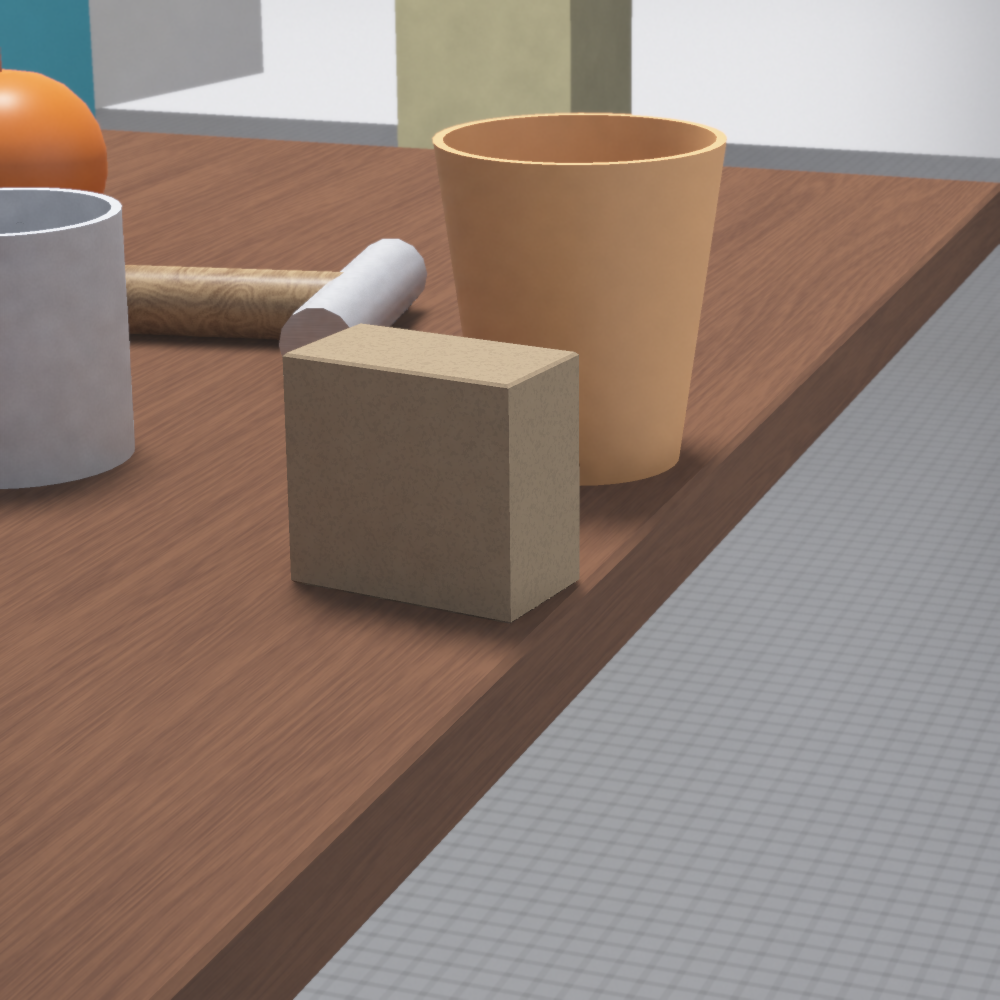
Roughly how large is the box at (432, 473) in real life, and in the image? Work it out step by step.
Physical span ≈ 7.6 cm
Edge pixels: (287, 473), (578, 473)
Span in pixels = 578 − 287 = 291 px
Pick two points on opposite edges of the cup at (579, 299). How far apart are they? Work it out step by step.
Physical span ≈ 7.2 cm
Edge pixels: (457, 299), (702, 299)
Span in pixels = 702 − 457 = 245 px
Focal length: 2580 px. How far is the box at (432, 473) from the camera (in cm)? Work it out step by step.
Distance = focal length × physical span ÷ span in pixels = 2580 × 7.6 ÷ 291 = 67.4 cm
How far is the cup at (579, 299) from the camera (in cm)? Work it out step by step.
Distance = focal length × physical span ÷ span in pixels = 2580 × 7.2 ÷ 245 = 75.8 cm
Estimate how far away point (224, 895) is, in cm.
51.2
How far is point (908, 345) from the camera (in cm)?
378.0
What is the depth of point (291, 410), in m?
0.670
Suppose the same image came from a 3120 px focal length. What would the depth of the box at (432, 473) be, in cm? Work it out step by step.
Distance = focal length × physical span ÷ span in pixels = 3120 × 7.6 ÷ 291 = 81.5 cm
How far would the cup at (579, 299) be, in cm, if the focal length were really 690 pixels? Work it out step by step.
Distance = focal length × physical span ÷ span in pixels = 690 × 7.2 ÷ 245 = 20.3 cm
